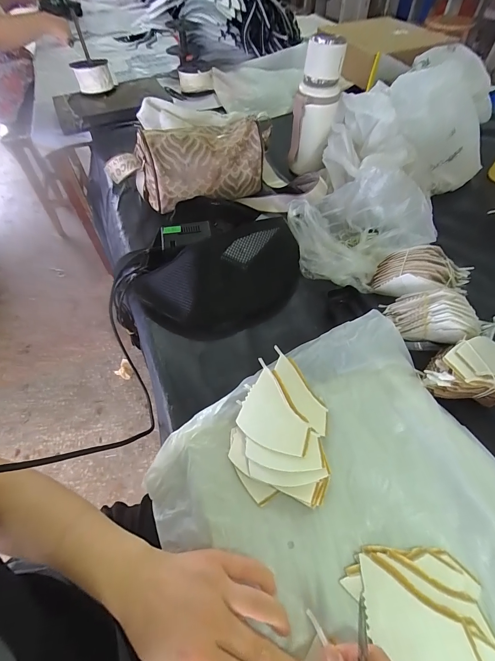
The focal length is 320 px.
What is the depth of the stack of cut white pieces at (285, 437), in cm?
34.4
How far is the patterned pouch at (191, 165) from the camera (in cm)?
59.2
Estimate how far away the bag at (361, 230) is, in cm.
50.8
